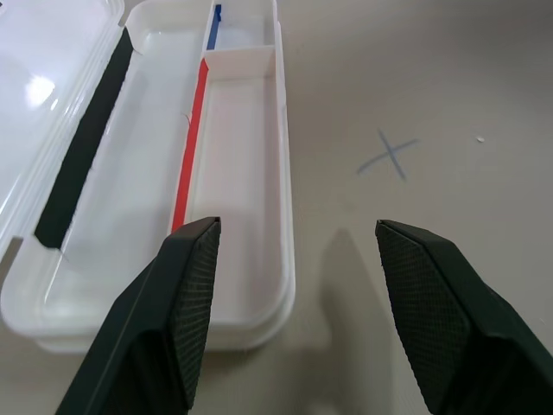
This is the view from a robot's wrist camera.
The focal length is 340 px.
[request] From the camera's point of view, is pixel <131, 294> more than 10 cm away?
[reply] no
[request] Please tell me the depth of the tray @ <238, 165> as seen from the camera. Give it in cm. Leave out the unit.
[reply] 15
